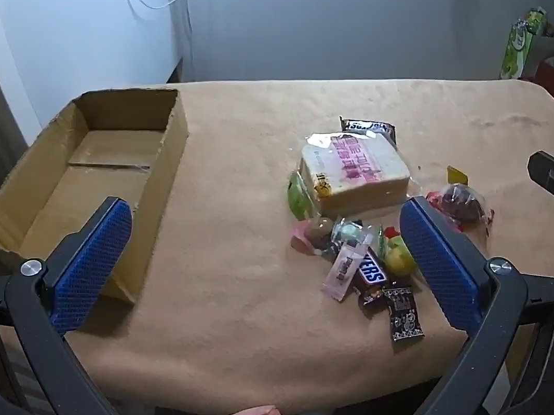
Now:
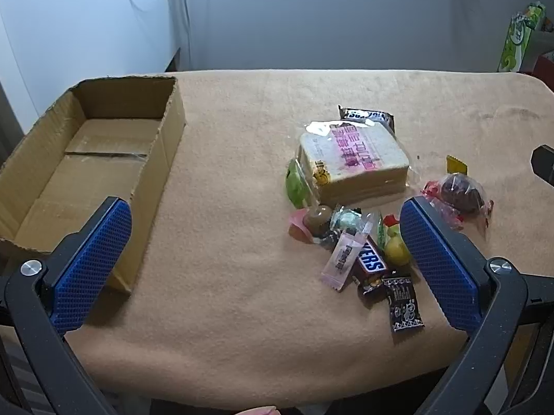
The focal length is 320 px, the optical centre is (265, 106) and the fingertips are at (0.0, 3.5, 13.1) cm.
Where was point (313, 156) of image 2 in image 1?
[314, 169]
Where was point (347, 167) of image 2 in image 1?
[348, 179]
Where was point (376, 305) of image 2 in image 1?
[377, 316]
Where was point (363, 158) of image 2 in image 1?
[364, 170]
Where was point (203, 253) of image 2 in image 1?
[207, 265]
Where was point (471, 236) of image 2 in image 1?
[471, 238]
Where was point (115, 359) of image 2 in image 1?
[120, 367]
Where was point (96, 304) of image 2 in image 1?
[97, 306]
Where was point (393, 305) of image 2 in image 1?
[394, 315]
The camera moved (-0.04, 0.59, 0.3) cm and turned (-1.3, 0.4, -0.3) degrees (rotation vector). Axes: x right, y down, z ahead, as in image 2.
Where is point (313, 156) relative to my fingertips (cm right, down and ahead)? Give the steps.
Match in image 1: (314, 169)
Lens distortion: small
Corrected for the turn = (314, 169) rotated by (1.3, -0.4, 0.3) degrees = (311, 162)
Parallax in y = 162 - 156 = 6 px, too small to triangulate
Depth ≈ 29.2 cm
Right of the camera = (x - centre x) · depth / focal length = (313 - 265) · 29.2 / 320 = 4.4 cm
Down from the camera = (y - centre y) · depth / focal length = (156 - 106) · 29.2 / 320 = 4.6 cm
Offset = (right, down, depth) - fingertips = (4.4, 4.6, 29.2) - (0.0, 3.5, 13.1) = (4.4, 1.1, 16.1) cm
Between the fingers? no
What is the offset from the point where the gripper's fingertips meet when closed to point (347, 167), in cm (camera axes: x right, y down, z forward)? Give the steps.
Match in image 1: (348, 179)
Lens distortion: small
Corrected for the turn = (348, 179) rotated by (1.3, -0.4, 0.3) degrees = (345, 172)
Parallax in y = 172 - 167 = 5 px, too small to triangulate
Depth ≈ 28.6 cm
Right of the camera ≈ 7.6 cm
Down from the camera ≈ 5.6 cm
Offset = (right, down, depth) - fingertips = (7.6, 5.6, 28.6) - (0.0, 3.5, 13.1) = (7.6, 2.1, 15.5) cm
Between the fingers? no
